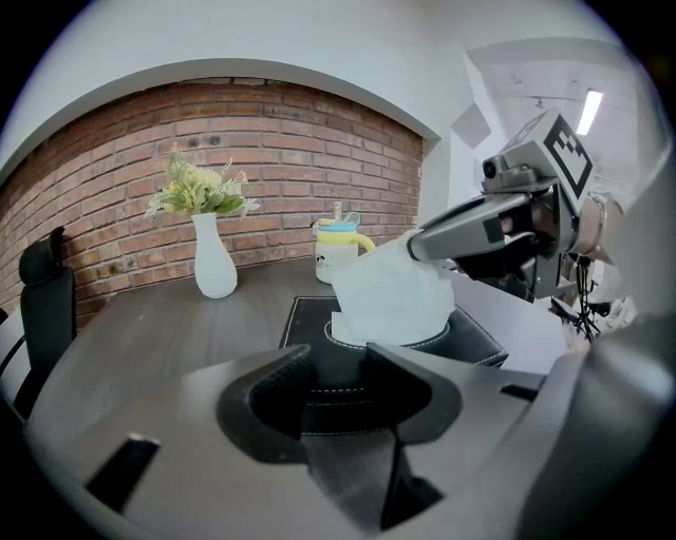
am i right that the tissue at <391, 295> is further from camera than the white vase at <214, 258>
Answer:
no
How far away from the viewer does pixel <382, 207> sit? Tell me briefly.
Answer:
From the lens, pixel <382, 207> is about 78.4 centimeters away.
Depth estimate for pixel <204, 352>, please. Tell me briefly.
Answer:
The distance between the lens and pixel <204, 352> is 19.6 centimeters.
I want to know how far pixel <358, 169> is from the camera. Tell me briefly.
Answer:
Pixel <358, 169> sits 64.4 centimeters from the camera.
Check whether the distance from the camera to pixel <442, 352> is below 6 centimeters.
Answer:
no
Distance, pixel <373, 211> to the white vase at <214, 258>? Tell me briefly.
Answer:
Pixel <373, 211> and the white vase at <214, 258> sit about 69.7 centimeters from each other.
